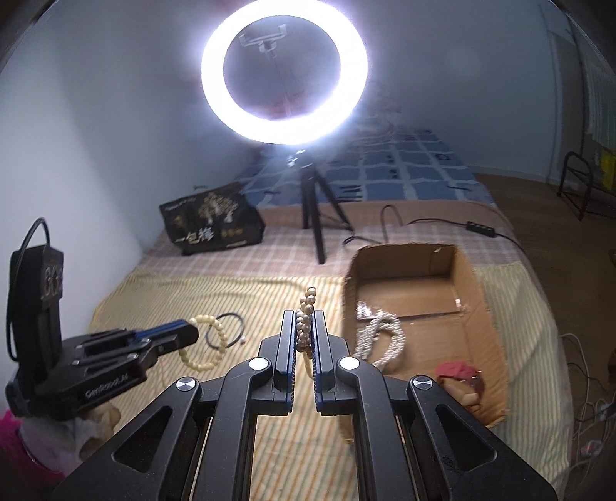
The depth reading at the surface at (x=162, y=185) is 67 cm.
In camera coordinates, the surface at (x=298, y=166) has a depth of 39 cm.
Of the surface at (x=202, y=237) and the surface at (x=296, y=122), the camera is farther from the surface at (x=202, y=237).
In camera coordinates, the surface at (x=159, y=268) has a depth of 54 cm.
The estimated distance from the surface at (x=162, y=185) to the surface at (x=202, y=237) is 34 cm.
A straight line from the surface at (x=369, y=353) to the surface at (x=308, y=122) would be 34 cm long.
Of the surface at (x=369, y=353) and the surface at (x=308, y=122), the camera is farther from the surface at (x=308, y=122).
